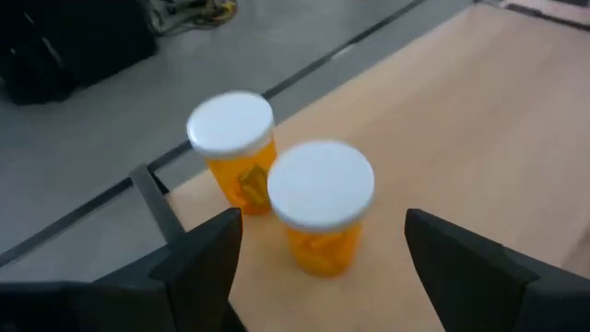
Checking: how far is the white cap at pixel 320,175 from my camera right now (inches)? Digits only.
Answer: 5.0
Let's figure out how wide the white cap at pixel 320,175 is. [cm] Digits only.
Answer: 4.4
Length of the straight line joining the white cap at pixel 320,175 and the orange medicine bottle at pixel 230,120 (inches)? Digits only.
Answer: 2.3
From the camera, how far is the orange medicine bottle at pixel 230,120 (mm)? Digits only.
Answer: 153
